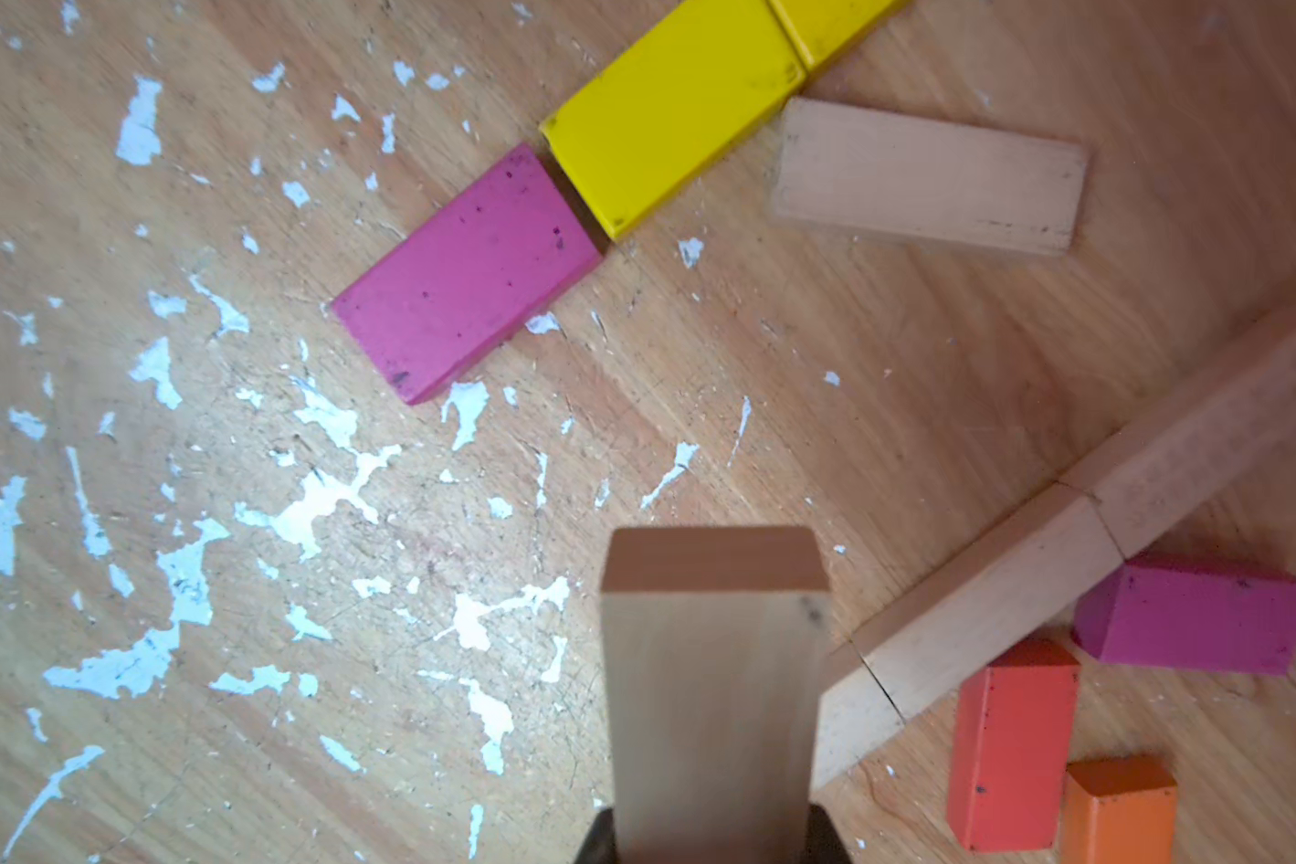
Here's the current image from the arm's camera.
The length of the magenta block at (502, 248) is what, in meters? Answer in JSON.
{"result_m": 0.059}
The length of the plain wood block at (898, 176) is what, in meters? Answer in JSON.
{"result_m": 0.075}
